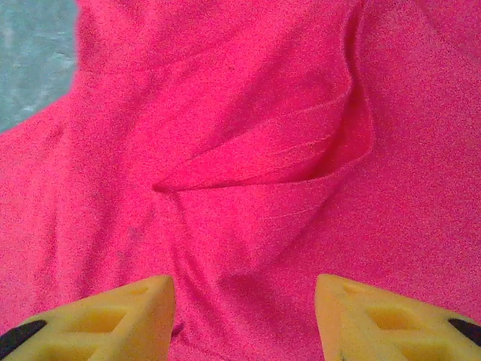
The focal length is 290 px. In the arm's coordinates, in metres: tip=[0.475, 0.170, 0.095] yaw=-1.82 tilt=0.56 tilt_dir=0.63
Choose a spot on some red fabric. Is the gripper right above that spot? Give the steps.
Red fabric: pixel (236, 148)
Spot straight below the gripper: (302, 231)
Offset right in the image ≈ -0.037 m
Offset up in the image ≈ 0.044 m
Image right, in the arm's axes = (cos(yaw), sin(yaw)) = (cos(-1.82), sin(-1.82)) = (-0.247, -0.969)
Image up, in the arm's axes = (-sin(yaw), cos(yaw)) = (0.969, -0.247)
Move = offset right × image right + offset up × image up = -0.037 × (-0.247, -0.969) + 0.044 × (0.969, -0.247) = (0.052, 0.025) m
Goal = tip + move = (0.475, 0.170) + (0.052, 0.025) = (0.527, 0.195) m
Distance to move = √(0.052² + 0.025²) = 0.058 m
Lined up (within 0.02 m)? 0.058 ≥ 0.02, so no
